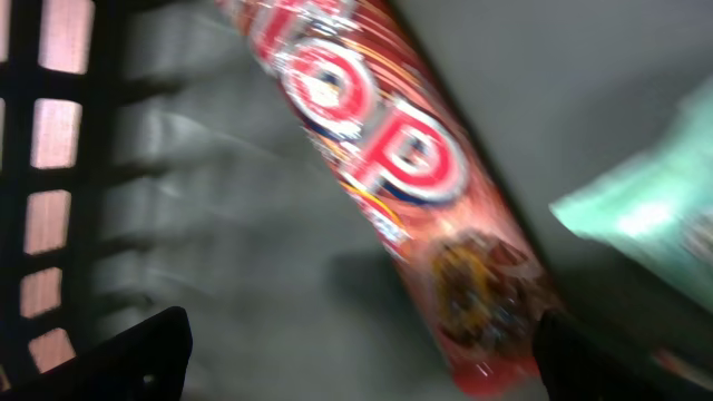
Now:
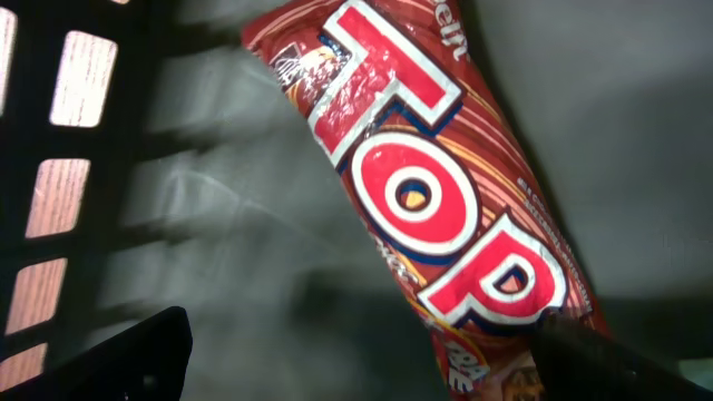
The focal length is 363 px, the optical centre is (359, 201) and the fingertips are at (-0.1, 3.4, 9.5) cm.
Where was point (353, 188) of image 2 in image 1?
[286, 92]
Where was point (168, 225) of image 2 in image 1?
[150, 161]
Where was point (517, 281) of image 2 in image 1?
[420, 154]
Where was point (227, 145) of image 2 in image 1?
[193, 85]
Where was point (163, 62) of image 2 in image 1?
[131, 17]
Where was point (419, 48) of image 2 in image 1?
out of view
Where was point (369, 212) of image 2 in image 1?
[299, 108]
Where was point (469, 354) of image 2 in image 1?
[385, 218]
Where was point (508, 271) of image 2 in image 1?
[411, 145]
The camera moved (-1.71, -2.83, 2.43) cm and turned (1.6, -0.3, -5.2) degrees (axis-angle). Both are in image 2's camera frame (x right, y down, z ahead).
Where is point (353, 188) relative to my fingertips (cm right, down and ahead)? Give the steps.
Same point in image 1: (286, 92)
Lens distortion: small
Without the rotation = (286, 92) rotated by (-1.6, 0.3, 5.2) degrees = (298, 97)
Disparity in y = 97 − 188 = -91 px
Pixels from centre = 97 − 201 = -104 px
Depth = (focal length × move down − pixels from centre × move ahead) / disparity = (363 × (-2.83) − (-104) × 2.43) / (-91) = (-1027.29 − (-252.72)) / (-91) = -774.57 / (-91) = 8.5 cm
Right of the camera = (x − centre x) × depth / focal length = (353 − 359) × 8.5 / 363 = -0.1 cm
Down from the camera = (y − centre y) × depth / focal length = (188 − 201) × 8.5 / 363 = -0.3 cm
Offset = (right, down, depth) − fingertips = (-0.1, -0.3, 8.5) − (-0.1, 3.4, 9.5) = (0.0, -3.7, -1.0) cm
Between the fingers? no
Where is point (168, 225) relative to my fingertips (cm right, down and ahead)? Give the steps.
Same point in image 1: (150, 161)
Lens distortion: small
Without the rotation = (150, 161) rotated by (-1.6, 0.3, 5.2) degrees = (157, 153)
Disparity in y = 153 − 225 = -72 px
Pixels from centre = 153 − 201 = -48 px
Depth = (focal length × move down − pixels from centre × move ahead) / disparity = (363 × (-2.83) − (-48) × 2.43) / (-72) = (-1027.29 − (-116.64)) / (-72) = -910.65 / (-72) = 12.6 cm
Right of the camera = (x − centre x) × depth / focal length = (168 − 359) × 12.6 / 363 = -6.6 cm
Down from the camera = (y − centre y) × depth / focal length = (225 − 201) × 12.6 / 363 = 0.8 cm
Offset = (right, down, depth) − fingertips = (-6.6, 0.8, 12.6) − (-0.1, 3.4, 9.5) = (-6.5, -2.6, 3.1) cm
Between the fingers? no
